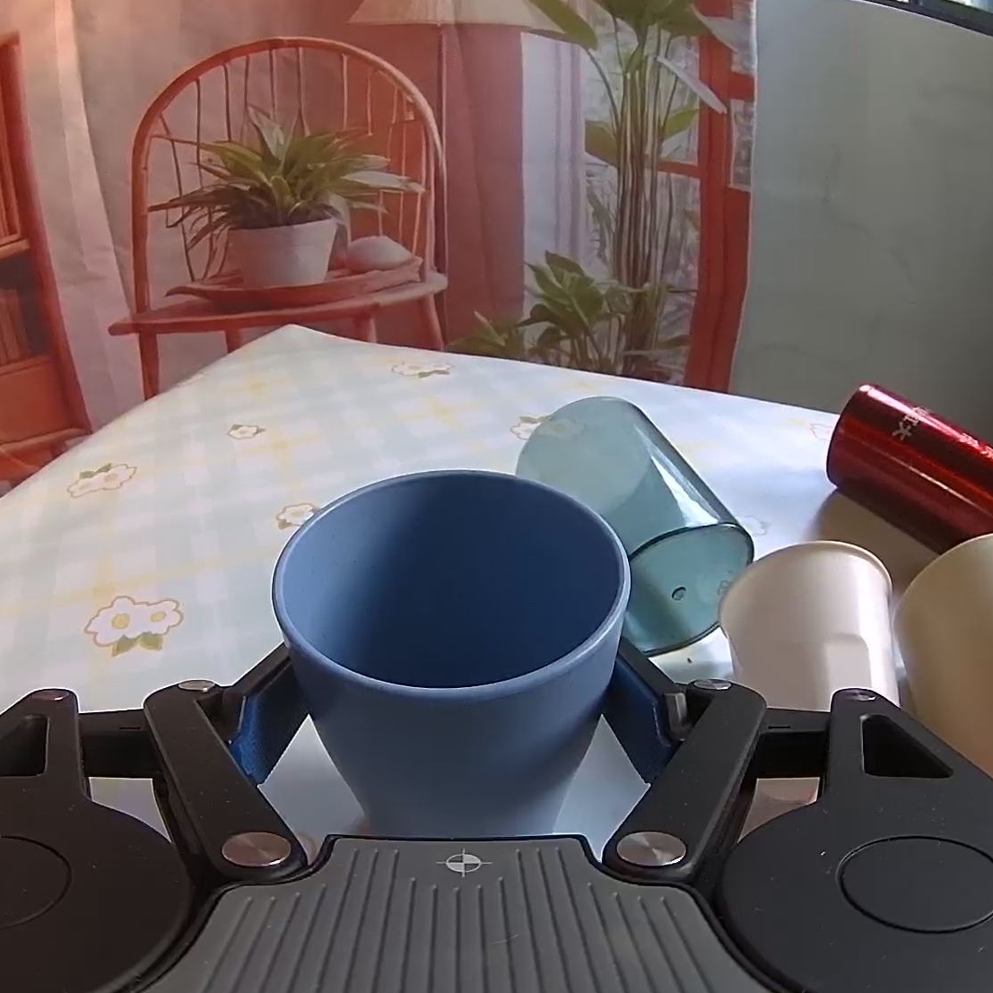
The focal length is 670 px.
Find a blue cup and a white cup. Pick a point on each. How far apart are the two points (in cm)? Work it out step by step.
Blue cup: at (448, 612), depth ~ 14.8 cm
White cup: at (807, 615), depth ~ 17.9 cm
Offset in the image plane ~ 10.6 cm
Depth offset = 17.9 - 14.8 = 3.1 cm
Total distance = sqrt(offset in the image plane**2 + depth offset**2) = sqrt(10.6**2 + 3.1**2) = 11.0 cm
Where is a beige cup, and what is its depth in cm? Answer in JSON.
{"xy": [987, 631], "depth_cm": 15.9}
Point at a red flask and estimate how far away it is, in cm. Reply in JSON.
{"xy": [901, 462], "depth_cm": 27.6}
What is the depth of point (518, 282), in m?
0.897
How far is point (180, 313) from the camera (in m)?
0.798
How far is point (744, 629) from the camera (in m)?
0.198
